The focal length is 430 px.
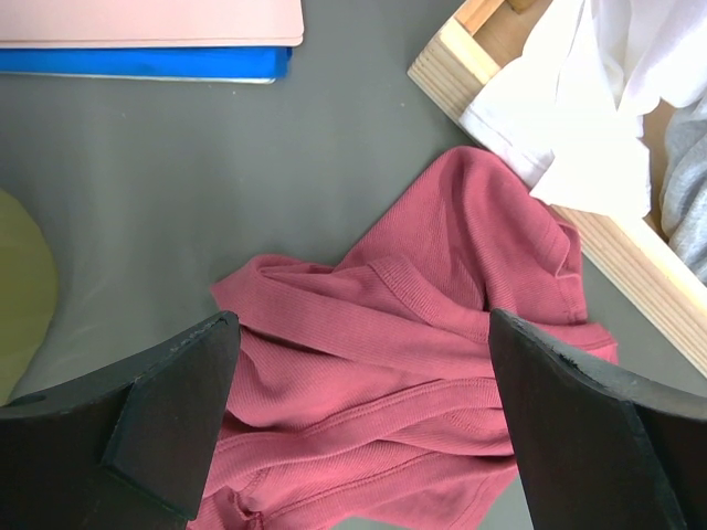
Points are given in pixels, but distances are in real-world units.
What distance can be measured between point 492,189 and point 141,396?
244mm

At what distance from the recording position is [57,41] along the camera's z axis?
0.237 meters

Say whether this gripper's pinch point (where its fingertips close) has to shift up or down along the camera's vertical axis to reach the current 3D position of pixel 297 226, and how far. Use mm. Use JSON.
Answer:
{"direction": "up", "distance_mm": 44}

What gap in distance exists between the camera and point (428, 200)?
29.1 cm

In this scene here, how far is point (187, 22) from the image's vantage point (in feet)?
0.829

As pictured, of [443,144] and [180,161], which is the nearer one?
[180,161]

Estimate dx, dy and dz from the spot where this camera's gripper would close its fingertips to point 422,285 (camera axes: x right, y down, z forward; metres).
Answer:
(0.034, -0.008, 0.088)

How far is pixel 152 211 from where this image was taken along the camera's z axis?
0.253 m

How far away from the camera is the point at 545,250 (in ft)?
0.888

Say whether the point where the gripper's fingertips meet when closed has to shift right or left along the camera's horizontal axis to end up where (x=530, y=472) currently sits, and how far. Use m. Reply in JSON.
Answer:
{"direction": "right", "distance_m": 0.044}

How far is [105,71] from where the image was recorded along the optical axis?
0.246 meters

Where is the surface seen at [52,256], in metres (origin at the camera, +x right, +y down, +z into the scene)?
(-0.170, -0.005, 0.236)

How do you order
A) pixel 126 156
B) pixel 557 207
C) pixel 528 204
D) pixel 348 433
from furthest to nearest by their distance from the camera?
pixel 557 207 → pixel 528 204 → pixel 126 156 → pixel 348 433

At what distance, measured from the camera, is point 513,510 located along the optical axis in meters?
0.306

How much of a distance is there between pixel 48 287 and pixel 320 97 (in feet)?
0.632

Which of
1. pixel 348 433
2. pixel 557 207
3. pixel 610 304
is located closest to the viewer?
pixel 348 433

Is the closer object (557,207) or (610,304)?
(557,207)

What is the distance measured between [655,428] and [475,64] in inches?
9.31

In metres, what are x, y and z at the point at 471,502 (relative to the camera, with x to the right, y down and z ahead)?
(0.076, 0.160, 0.289)

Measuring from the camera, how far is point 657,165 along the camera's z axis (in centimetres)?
30.6

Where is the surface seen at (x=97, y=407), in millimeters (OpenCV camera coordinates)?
(-45, 24, 73)

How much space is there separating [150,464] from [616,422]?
0.091 meters

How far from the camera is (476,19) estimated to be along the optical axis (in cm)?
25.4

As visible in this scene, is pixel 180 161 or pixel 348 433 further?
pixel 180 161

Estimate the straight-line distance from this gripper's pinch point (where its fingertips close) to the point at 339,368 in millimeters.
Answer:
79

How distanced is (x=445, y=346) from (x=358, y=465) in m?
0.080

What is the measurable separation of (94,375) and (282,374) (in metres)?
0.131
